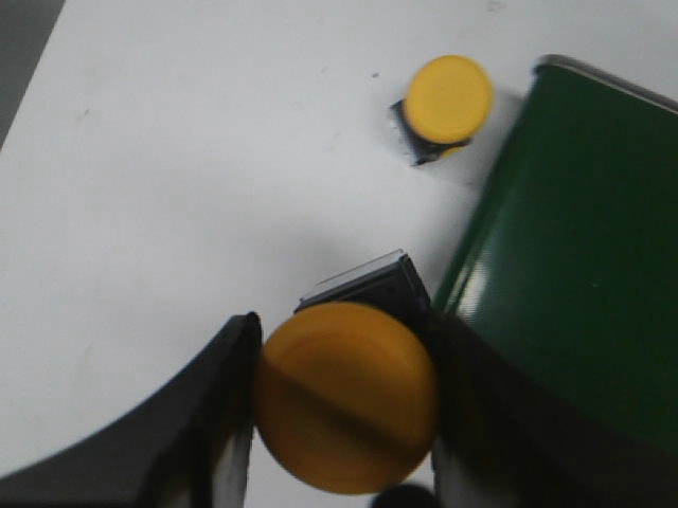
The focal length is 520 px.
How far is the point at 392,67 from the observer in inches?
12.06

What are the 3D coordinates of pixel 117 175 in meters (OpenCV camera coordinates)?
(-0.131, -0.033, 0.306)

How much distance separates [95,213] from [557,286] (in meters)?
0.254

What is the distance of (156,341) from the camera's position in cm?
30.5

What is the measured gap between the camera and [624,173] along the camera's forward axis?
0.772ft

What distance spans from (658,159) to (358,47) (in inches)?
6.62

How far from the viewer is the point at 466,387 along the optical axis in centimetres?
9.6

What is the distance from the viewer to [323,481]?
0.335 ft

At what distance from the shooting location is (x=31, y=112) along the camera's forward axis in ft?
1.007

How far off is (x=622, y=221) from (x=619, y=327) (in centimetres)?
4.8

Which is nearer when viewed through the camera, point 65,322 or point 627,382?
point 627,382

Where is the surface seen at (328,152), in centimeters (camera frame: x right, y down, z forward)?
(-0.7, -4.6, 30.6)

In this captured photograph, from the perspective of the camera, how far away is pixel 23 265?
30.6cm

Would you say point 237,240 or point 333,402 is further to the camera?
point 237,240

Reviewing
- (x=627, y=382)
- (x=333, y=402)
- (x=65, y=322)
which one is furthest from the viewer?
(x=65, y=322)

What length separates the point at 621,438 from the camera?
0.072 m

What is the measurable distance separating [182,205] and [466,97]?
17.2 cm

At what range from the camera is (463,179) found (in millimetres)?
304

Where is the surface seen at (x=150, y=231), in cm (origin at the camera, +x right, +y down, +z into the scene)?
(-11.1, 0.0, 30.6)

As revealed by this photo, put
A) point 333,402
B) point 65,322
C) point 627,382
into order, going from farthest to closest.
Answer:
point 65,322, point 627,382, point 333,402

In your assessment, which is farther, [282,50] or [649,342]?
[282,50]

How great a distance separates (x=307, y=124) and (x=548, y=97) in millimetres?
133

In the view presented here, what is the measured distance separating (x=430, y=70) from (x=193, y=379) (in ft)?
0.603
